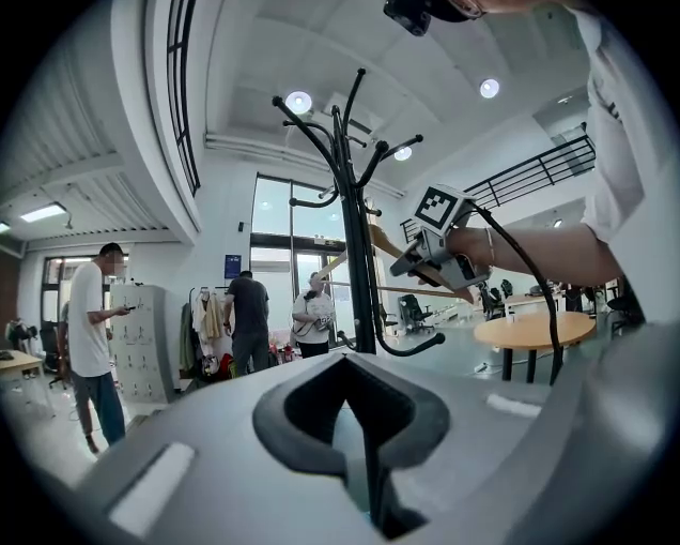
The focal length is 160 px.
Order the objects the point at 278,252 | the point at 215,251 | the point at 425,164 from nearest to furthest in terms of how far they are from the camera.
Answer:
1. the point at 215,251
2. the point at 278,252
3. the point at 425,164

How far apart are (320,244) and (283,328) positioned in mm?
2102

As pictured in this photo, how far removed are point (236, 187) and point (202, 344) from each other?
10.052ft

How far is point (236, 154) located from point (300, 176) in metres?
1.71

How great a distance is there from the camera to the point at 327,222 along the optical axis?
13.752 feet

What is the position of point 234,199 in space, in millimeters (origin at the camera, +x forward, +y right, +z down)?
(2836, -2181, -1504)

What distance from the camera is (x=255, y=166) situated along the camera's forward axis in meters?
3.21

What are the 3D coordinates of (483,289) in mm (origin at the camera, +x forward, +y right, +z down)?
(2515, 2792, 339)

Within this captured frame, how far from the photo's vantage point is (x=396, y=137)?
372.4cm

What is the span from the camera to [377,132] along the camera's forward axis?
3560mm

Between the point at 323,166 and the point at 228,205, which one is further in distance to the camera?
the point at 323,166

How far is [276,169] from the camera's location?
11.559 feet

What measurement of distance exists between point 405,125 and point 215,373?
6.87 m

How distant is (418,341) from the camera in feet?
11.68

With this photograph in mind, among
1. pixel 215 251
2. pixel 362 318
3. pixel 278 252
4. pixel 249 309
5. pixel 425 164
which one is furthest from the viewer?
pixel 425 164

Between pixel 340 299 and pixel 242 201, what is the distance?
124.73 inches

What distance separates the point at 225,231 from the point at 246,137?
2454mm

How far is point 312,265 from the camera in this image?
148.75 inches

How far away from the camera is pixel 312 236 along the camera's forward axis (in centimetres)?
386.6

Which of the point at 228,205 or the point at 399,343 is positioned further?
the point at 399,343

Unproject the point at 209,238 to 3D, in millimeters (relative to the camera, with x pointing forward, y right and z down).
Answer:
(2458, -2399, -624)

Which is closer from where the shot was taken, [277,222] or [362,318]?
[362,318]

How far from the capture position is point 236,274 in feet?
8.61
